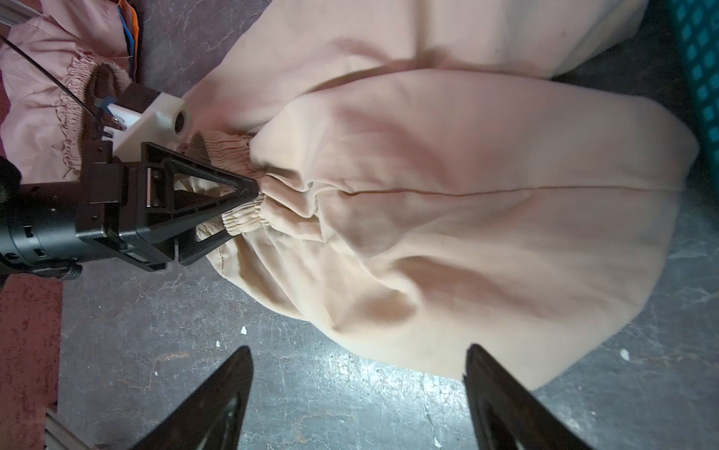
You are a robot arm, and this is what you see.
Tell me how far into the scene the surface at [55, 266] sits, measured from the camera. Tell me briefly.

In camera coordinates, the surface at [55, 266] has a depth of 6.8 in.

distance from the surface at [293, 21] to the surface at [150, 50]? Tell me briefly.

Taking depth into account, the surface at [293, 21] and the surface at [150, 50] are 13.3 in apart.

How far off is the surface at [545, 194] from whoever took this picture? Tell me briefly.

In this image, the depth of the surface at [545, 194] is roughly 5.8 in.

